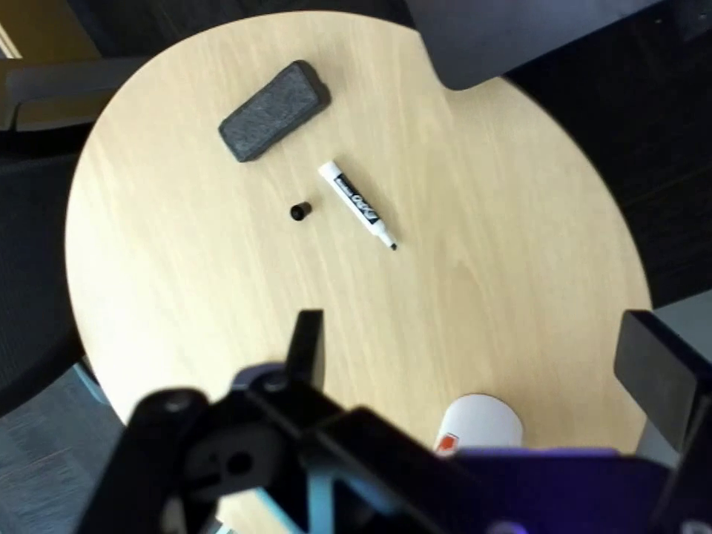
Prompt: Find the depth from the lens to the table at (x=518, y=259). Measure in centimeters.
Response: 56.2 centimeters

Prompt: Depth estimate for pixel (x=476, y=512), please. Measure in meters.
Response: 0.072 meters

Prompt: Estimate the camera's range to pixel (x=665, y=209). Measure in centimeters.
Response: 110.9 centimeters

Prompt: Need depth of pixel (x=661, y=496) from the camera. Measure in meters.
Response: 0.076 meters

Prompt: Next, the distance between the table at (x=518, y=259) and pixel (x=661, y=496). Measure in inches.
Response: 19.8 inches

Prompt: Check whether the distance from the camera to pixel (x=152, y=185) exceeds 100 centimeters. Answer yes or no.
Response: no

